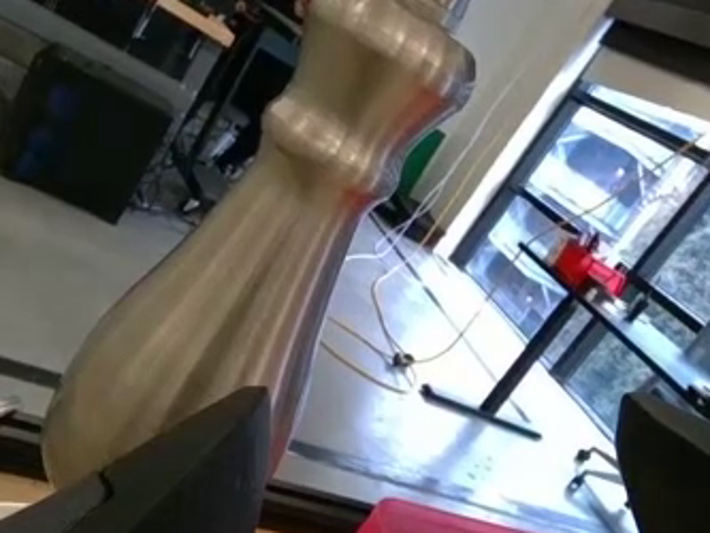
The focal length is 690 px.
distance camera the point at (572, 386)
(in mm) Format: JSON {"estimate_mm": 4023}
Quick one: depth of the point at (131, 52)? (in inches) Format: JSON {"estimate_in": 104.7}
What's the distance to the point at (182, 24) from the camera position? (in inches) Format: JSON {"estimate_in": 105.0}
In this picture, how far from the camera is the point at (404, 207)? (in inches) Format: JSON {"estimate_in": 203.9}
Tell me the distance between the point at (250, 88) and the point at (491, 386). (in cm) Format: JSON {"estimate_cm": 186.1}
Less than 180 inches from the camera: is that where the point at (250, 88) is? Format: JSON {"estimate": true}
